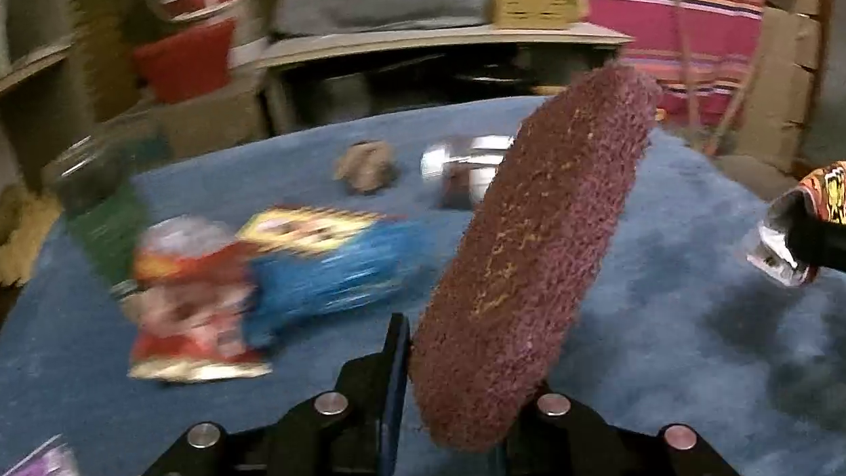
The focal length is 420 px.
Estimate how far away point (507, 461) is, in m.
0.064
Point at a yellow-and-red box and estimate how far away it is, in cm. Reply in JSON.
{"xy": [312, 222], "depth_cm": 29.2}
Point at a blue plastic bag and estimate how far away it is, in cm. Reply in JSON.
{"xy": [333, 266], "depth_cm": 22.5}
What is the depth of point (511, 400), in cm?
6.4
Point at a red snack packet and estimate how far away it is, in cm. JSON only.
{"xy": [190, 314], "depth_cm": 19.3}
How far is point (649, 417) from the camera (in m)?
0.170
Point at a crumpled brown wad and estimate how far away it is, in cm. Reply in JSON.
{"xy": [367, 165], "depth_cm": 34.1}
